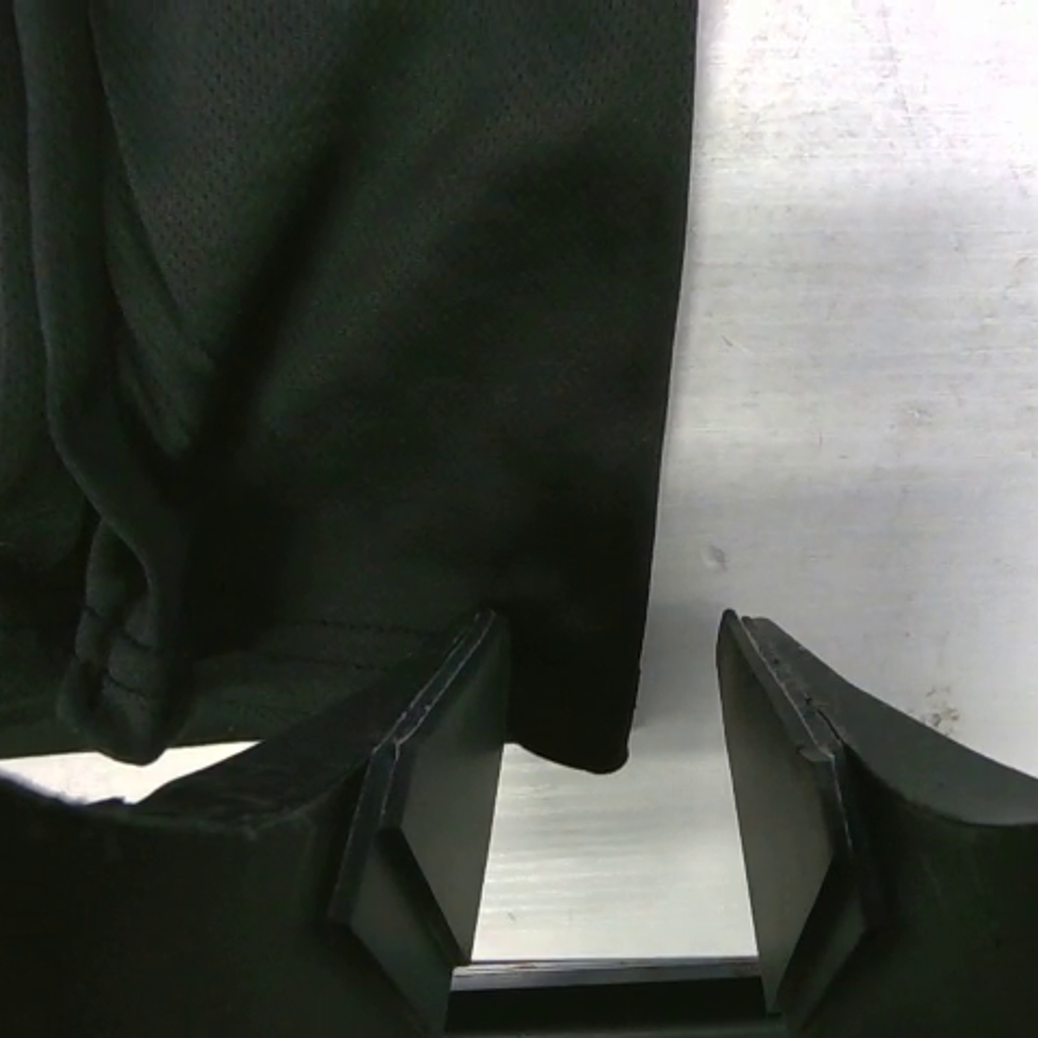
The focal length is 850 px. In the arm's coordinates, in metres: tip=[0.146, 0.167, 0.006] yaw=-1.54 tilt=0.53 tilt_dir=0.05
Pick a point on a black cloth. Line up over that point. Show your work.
Black cloth: at (305, 282)
Where the gripper would land: (599, 618)
Gap right in the picture ~ -0.044 m
Gap up in the picture ~ 0.057 m
Picture right, in the arm's axes = (cos(yaw), sin(yaw)) = (cos(-1.54), sin(-1.54)) = (0.031, -1.000)
Picture up, in the arm's axes = (-sin(yaw), cos(yaw)) = (1.000, 0.031)
Move = gap right * picture right + gap up * picture up = -0.044 * (0.031, -1.000) + 0.057 * (1.000, 0.031) = (0.056, 0.046) m
Target = tip + move = (0.146, 0.167) + (0.056, 0.046) = (0.202, 0.213) m
Length of the move = sqrt(0.056**2 + 0.046**2) = 0.072 m
Lined up already (within 0.02 m)? 0.072 >= 0.02, so no
